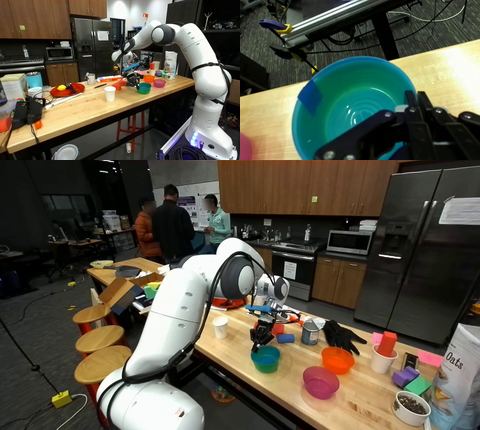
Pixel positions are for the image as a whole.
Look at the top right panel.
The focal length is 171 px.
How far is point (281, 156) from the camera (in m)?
0.226
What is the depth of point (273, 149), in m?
0.234
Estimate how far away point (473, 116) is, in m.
0.118
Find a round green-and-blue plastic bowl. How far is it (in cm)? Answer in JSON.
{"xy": [347, 93], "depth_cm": 20.9}
